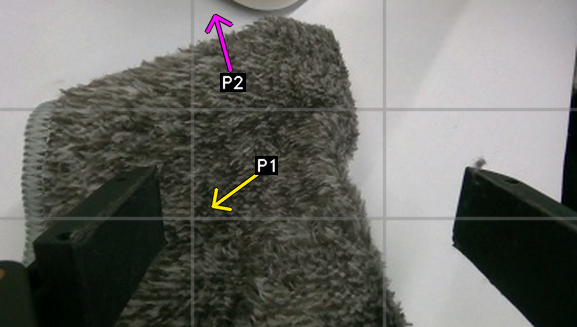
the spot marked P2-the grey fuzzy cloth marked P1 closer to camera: the grey fuzzy cloth marked P1
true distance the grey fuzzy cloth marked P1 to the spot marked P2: 147 mm
